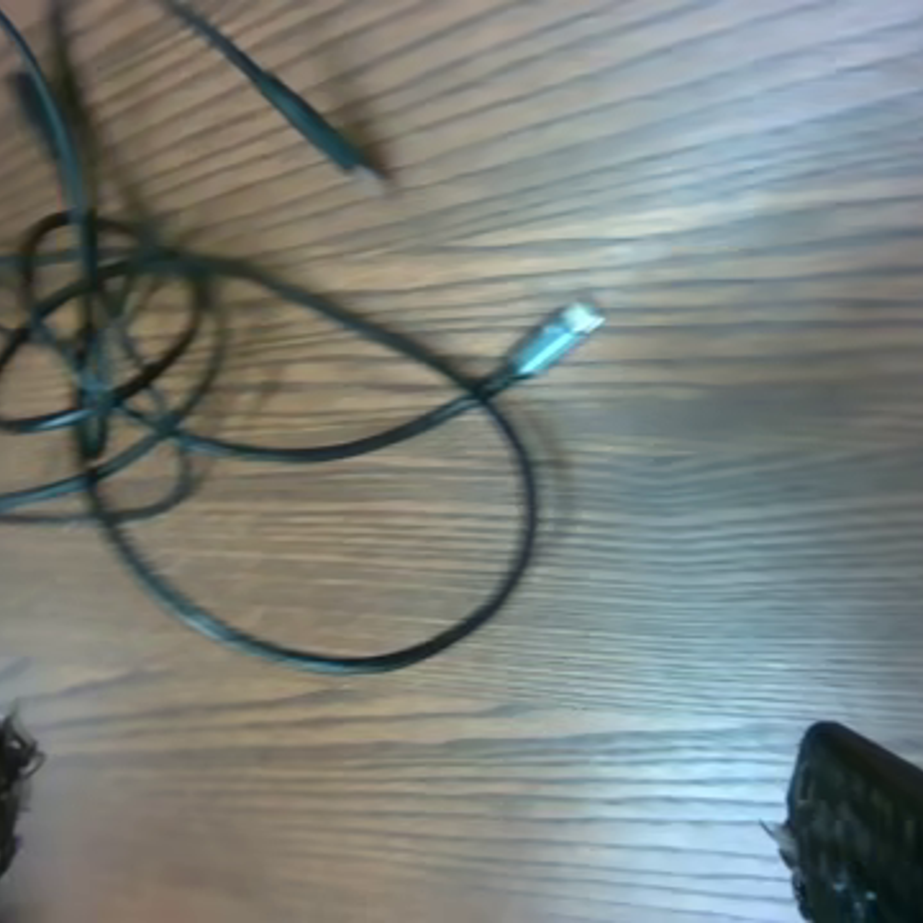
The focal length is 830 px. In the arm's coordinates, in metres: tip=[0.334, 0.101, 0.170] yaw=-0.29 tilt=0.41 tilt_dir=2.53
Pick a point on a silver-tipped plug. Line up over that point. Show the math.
Silver-tipped plug: pixel (575, 319)
Going straight down, the gripper lands at: (646, 409)
Error right in the image ≈ -0.024 m
Error up in the image ≈ 0.026 m
Image right, in the arm's axes = (cos(yaw), sin(yaw)) = (cos(-0.29), sin(-0.29)) = (0.958, -0.286)
Image up, in the arm's axes = (-sin(yaw), cos(yaw)) = (0.286, 0.958)
Move = error right · image right + error up · image up = -0.024 · (0.958, -0.286) + 0.026 · (0.286, 0.958) = (-0.016, 0.032) m
New position = tip + move = (0.334, 0.101) + (-0.016, 0.032) = (0.318, 0.133) m
Length of the move = √((-0.016)² + 0.032²) = 0.036 m
Lined up already (within 0.02 m)? 0.036 ≥ 0.02, so no
